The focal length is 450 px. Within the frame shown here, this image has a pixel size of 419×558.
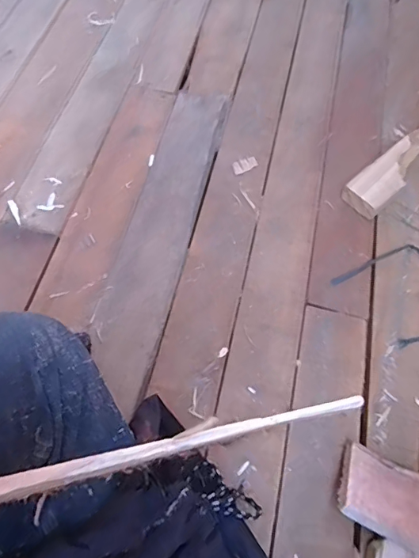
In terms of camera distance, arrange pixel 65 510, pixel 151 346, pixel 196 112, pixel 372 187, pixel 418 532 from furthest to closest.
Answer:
pixel 196 112, pixel 372 187, pixel 151 346, pixel 418 532, pixel 65 510

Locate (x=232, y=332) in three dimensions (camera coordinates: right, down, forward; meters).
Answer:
(0.030, 0.070, 0.606)

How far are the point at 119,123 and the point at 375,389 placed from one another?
0.570 metres

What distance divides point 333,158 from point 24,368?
0.592 metres

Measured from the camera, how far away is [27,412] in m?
0.328

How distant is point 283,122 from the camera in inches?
30.36

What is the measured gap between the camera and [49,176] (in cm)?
68.5

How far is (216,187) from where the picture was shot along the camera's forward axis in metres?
0.704

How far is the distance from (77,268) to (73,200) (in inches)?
4.58

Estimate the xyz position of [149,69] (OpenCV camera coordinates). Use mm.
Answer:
(-112, -391, 806)

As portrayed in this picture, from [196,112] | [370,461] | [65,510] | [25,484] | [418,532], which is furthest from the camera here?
[196,112]

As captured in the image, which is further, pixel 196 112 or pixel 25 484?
pixel 196 112

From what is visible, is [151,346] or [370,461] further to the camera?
[151,346]

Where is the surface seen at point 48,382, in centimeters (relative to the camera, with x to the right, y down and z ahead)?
(-11.9, 7.6, 33.7)

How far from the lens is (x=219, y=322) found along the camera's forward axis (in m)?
0.610

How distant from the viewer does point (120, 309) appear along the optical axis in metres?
0.599

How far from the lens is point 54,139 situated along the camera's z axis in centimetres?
72.5

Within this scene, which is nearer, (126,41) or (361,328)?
(361,328)

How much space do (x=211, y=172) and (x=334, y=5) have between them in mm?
523

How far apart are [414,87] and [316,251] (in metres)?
0.427

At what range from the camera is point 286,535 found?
510 millimetres

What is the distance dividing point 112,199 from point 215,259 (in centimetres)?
18.5

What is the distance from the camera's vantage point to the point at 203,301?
2.032ft
